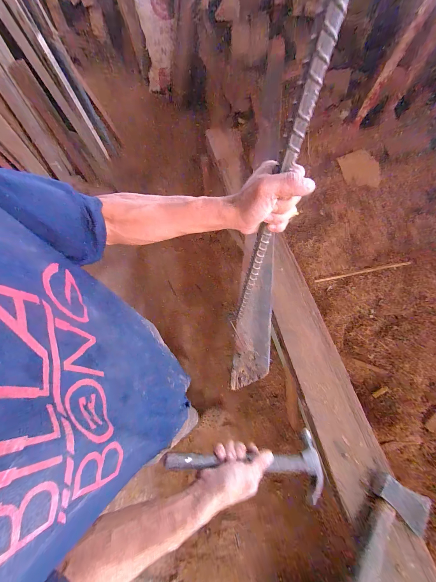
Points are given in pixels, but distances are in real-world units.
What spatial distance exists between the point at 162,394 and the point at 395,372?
0.847 m

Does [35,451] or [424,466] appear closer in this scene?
[35,451]

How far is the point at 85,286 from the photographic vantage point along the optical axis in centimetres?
32.3

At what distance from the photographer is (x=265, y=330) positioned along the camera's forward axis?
605mm

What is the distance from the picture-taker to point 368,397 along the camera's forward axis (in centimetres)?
83.8

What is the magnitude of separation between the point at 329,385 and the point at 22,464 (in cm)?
59.9

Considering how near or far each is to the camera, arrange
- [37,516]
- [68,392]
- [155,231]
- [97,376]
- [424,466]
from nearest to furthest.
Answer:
[37,516] < [68,392] < [97,376] < [155,231] < [424,466]

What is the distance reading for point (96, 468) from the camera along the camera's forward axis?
0.234 meters

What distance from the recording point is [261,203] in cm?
28.1

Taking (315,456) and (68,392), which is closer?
(68,392)

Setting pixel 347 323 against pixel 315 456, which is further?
pixel 347 323

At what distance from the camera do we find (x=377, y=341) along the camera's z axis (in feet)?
2.807

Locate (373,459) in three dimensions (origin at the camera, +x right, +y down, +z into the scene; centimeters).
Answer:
(34.5, 37.2, 49.6)

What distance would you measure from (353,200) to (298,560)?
5.072 feet

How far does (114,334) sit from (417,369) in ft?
3.256

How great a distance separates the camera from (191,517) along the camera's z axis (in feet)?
1.021

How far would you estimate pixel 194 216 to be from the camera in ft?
1.044

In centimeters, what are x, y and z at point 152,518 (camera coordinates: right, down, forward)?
(-9.2, 32.0, 31.5)

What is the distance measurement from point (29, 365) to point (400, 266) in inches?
45.55

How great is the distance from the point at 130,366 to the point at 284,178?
1.134ft

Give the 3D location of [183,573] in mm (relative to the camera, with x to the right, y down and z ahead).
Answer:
(-141, 1158, 920)

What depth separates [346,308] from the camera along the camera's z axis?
928 mm

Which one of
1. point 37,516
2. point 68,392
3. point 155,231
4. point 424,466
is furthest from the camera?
point 424,466
